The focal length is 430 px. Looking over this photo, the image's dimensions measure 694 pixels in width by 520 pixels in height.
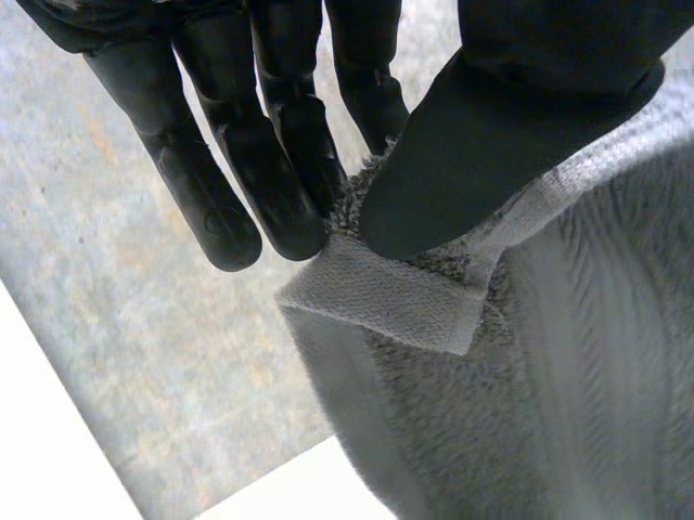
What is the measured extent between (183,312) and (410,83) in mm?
535

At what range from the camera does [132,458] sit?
0.660m

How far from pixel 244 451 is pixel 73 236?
1.412 feet

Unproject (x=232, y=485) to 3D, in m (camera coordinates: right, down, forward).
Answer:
(-0.187, 0.361, 0.685)

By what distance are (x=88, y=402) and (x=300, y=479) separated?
347 millimetres

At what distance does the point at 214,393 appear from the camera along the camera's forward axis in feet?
2.229

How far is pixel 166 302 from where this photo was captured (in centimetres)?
66.7

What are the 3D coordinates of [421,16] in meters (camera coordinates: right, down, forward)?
(0.124, -0.418, 0.715)

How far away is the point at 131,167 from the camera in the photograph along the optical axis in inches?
25.91

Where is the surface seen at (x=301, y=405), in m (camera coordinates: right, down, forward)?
(-0.076, 0.235, 0.702)

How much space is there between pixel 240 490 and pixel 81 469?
0.768ft

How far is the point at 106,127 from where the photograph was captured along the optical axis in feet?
2.137

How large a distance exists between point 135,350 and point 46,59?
0.462 meters

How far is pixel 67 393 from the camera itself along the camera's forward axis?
2.112 feet

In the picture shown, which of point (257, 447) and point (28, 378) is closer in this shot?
point (28, 378)

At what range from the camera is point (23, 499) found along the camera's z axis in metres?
0.473

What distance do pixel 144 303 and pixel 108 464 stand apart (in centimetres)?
25.0

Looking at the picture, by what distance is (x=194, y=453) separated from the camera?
0.675 meters

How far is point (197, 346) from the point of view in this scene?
2.215ft
